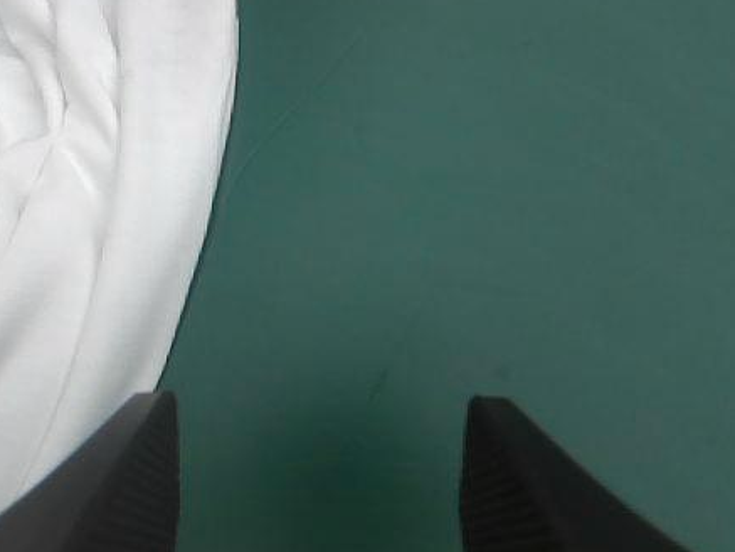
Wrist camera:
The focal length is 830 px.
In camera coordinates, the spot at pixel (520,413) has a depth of 112 millimeters.
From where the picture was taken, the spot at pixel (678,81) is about 276 millimeters away.
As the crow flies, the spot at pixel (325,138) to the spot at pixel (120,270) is 80 millimeters.
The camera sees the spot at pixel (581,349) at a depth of 260 millimeters.
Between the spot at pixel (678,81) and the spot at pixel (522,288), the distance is 86 millimeters.
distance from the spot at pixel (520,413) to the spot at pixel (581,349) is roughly 154 millimeters
